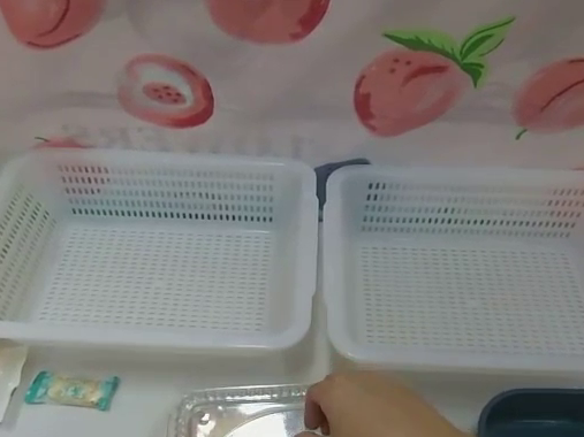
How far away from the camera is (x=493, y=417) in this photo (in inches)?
22.02

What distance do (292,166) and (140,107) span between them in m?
0.173

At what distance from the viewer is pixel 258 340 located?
0.584m

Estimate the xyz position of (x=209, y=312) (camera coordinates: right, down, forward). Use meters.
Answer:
(-0.092, 0.117, 0.610)

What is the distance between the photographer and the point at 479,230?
2.159 ft

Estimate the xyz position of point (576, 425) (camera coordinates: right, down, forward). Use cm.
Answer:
(27.4, 22.1, 51.4)

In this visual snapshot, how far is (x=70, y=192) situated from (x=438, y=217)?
0.441 meters

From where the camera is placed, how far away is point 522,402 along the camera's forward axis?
543 millimetres

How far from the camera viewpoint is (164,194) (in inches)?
26.88

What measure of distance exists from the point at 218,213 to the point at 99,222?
0.490 feet

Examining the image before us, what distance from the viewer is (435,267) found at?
655 mm

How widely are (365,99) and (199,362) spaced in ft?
1.109

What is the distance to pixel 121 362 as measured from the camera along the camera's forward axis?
0.557 m

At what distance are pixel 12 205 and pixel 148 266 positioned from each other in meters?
0.163

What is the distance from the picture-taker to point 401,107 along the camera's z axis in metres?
0.553

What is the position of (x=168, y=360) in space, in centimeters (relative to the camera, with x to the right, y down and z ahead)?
(-13.1, 16.6, 56.4)

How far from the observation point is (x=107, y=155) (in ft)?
2.142
